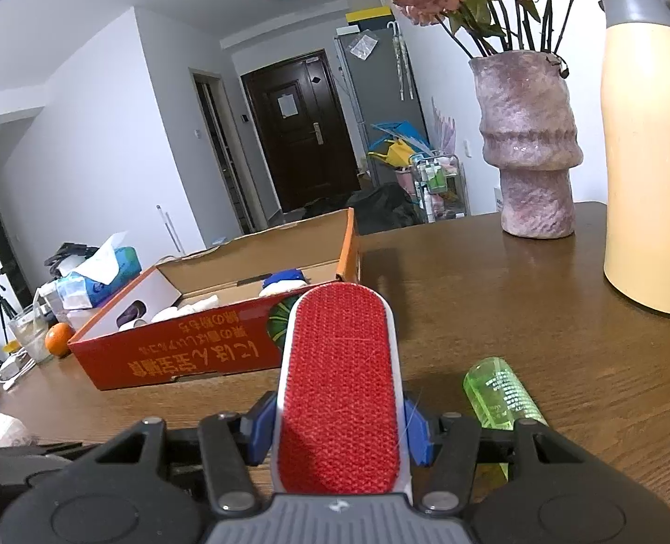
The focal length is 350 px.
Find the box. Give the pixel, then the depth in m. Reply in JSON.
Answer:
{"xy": [190, 354], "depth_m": 0.288}

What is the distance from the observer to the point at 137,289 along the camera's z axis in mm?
447

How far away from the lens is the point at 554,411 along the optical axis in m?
0.169

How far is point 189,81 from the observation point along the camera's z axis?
286.8 centimetres

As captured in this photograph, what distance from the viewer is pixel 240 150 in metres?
3.874

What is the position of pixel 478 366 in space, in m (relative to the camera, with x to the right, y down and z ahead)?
(0.086, 0.054, 0.190)

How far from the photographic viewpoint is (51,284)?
0.486m

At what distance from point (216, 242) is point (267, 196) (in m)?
1.804

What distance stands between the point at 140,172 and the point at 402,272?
9.348 ft

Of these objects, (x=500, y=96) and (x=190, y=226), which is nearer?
(x=500, y=96)

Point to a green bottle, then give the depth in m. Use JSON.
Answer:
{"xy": [503, 395], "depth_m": 0.161}

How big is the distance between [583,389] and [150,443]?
235mm

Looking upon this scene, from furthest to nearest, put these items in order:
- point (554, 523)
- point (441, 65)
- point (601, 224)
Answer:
point (441, 65) > point (601, 224) > point (554, 523)

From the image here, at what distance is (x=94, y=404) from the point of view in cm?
30.6

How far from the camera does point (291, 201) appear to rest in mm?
4796

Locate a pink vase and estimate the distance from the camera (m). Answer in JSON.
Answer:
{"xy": [526, 144], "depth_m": 0.339}

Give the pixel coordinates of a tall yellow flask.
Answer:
(656,167)

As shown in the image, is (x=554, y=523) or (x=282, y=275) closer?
(x=554, y=523)

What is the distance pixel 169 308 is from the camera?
0.455 metres

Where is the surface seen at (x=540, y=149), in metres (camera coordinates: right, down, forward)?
(0.232, -0.149, 0.331)

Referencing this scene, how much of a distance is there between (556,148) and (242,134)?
14.182ft
